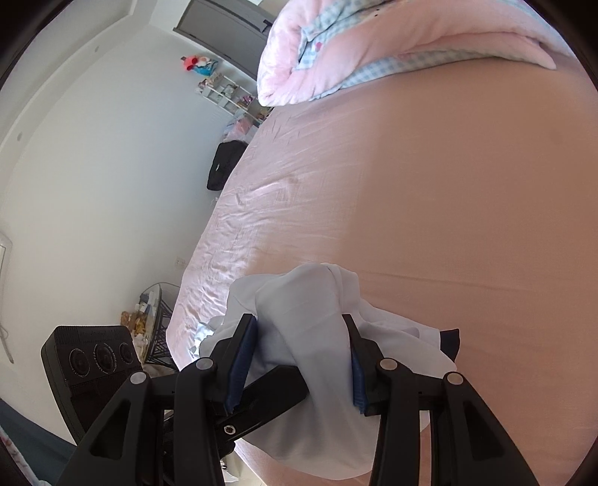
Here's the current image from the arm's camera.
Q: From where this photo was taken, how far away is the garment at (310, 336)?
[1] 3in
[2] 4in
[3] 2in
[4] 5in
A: 2
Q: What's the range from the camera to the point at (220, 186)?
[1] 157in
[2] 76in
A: 2
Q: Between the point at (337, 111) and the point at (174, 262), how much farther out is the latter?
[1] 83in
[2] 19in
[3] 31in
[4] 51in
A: 4
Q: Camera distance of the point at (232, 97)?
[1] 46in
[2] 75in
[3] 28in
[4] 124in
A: 2
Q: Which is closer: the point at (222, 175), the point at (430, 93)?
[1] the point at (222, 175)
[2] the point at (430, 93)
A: 2
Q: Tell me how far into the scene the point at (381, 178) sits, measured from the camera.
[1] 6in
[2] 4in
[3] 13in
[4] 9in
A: 3
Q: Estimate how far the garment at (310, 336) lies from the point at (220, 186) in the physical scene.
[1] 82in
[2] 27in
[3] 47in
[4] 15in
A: 1
